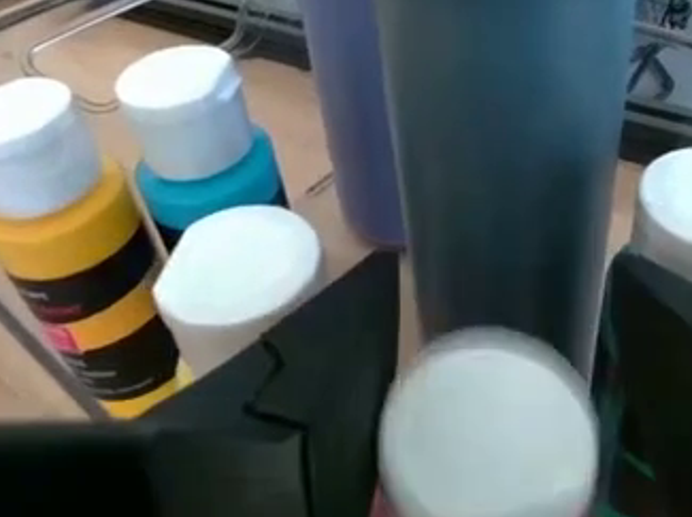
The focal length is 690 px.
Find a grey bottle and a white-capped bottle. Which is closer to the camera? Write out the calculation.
Grey bottle: at (503, 107), depth ≈ 12.3 cm
White-capped bottle: at (486, 424), depth ≈ 8.5 cm
Depths: 8.5 < 12.3
Closer: white-capped bottle
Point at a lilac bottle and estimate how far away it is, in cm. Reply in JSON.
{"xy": [346, 22], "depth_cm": 19.3}
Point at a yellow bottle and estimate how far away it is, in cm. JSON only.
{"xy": [58, 222], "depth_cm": 15.6}
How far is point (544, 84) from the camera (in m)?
0.121
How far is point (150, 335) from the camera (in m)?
0.180
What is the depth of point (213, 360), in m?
0.108
